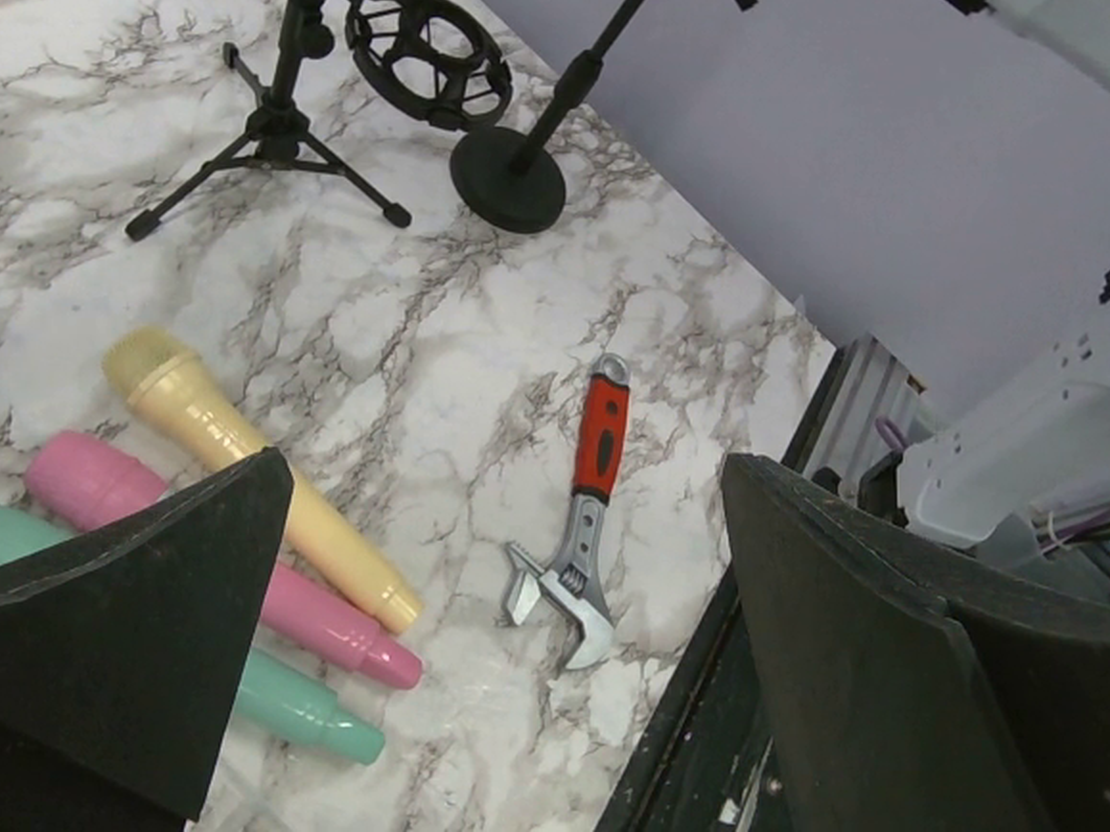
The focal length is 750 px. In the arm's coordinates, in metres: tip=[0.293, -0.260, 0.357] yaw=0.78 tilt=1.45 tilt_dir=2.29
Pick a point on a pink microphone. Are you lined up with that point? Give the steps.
Pink microphone: pixel (83, 478)
Spot straight below the gripper: (266, 700)
Gap right in the picture: about -0.111 m
Gap up in the picture: about 0.096 m
Picture right, in the arm's axes = (cos(yaw), sin(yaw)) = (cos(0.78), sin(0.78)) = (0.711, 0.703)
Picture up, in the arm's axes = (-sin(yaw), cos(yaw)) = (-0.703, 0.711)
Move = gap right * picture right + gap up * picture up = -0.111 * (0.711, 0.703) + 0.096 * (-0.703, 0.711) = (-0.146, -0.010) m
Target = tip + move = (0.293, -0.260) + (-0.146, -0.010) = (0.147, -0.270) m
Length of the move = sqrt((-0.146)^2 + (-0.010)^2) = 0.146 m
Lined up (within 0.02 m)? 0.146 >= 0.02, so no
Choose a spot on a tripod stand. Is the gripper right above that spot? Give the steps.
Tripod stand: pixel (278, 127)
Spot straight below the gripper: (266, 700)
Gap right in the picture: about -0.066 m
Gap up in the picture: about 0.351 m
Picture right, in the arm's axes = (cos(yaw), sin(yaw)) = (cos(0.78), sin(0.78)) = (0.711, 0.703)
Picture up, in the arm's axes = (-sin(yaw), cos(yaw)) = (-0.703, 0.711)
Move = gap right * picture right + gap up * picture up = -0.066 * (0.711, 0.703) + 0.351 * (-0.703, 0.711) = (-0.294, 0.203) m
Target = tip + move = (0.293, -0.260) + (-0.294, 0.203) = (-0.001, -0.057) m
Length of the move = sqrt((-0.294)^2 + 0.203^2) = 0.357 m
Lined up (within 0.02 m)? 0.357 >= 0.02, so no
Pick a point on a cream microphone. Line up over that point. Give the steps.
Cream microphone: pixel (156, 370)
Spot straight below the gripper: (266, 700)
Gap right in the picture: about -0.093 m
Gap up in the picture: about 0.161 m
Picture right, in the arm's axes = (cos(yaw), sin(yaw)) = (cos(0.78), sin(0.78)) = (0.711, 0.703)
Picture up, in the arm's axes = (-sin(yaw), cos(yaw)) = (-0.703, 0.711)
Move = gap right * picture right + gap up * picture up = -0.093 * (0.711, 0.703) + 0.161 * (-0.703, 0.711) = (-0.179, 0.049) m
Target = tip + move = (0.293, -0.260) + (-0.179, 0.049) = (0.114, -0.211) m
Length of the move = sqrt((-0.179)^2 + 0.049^2) = 0.186 m
Lined up already (within 0.02 m)? 0.186 >= 0.02, so no
